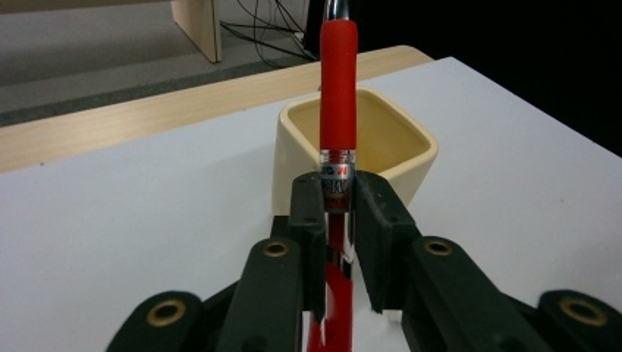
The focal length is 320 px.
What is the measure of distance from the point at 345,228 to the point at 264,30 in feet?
7.356

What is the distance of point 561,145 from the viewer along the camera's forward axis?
419 mm

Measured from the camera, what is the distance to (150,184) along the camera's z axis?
0.947 feet

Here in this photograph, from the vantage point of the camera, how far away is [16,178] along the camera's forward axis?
27.3 centimetres

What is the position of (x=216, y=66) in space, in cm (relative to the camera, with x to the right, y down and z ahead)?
(-51.3, -59.5, 172.4)

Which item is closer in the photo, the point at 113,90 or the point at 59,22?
the point at 113,90

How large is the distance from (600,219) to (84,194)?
0.508 meters

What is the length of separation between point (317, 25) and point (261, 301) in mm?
1906

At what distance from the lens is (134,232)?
0.833ft

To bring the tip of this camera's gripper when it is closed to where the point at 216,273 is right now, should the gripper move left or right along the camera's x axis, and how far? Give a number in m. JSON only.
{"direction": "left", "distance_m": 0.081}

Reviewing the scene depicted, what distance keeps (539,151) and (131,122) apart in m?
0.504

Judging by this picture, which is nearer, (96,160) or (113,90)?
(96,160)

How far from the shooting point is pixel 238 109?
414mm

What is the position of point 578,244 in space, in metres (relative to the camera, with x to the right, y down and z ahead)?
(0.262, 0.067, 0.309)

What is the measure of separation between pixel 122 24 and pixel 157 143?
6.719 ft

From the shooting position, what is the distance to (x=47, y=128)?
34.5cm

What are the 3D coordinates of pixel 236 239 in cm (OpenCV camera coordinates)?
(-6.1, 5.2, 26.3)

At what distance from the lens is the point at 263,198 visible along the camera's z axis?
295 millimetres

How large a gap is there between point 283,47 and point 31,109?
130.1 cm

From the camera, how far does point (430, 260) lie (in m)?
0.065

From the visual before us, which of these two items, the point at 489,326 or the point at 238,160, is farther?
the point at 238,160

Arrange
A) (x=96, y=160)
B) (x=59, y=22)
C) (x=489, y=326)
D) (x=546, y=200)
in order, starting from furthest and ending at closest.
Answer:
(x=59, y=22) → (x=546, y=200) → (x=96, y=160) → (x=489, y=326)

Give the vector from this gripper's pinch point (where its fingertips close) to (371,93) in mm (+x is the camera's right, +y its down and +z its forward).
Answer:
(34, -68, 117)

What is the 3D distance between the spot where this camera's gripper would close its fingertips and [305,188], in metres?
0.022

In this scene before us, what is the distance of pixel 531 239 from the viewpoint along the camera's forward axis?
0.305 metres

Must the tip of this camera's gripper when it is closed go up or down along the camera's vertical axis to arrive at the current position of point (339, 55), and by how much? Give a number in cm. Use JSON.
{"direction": "up", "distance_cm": 4.4}

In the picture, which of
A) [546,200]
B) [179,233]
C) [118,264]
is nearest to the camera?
[118,264]
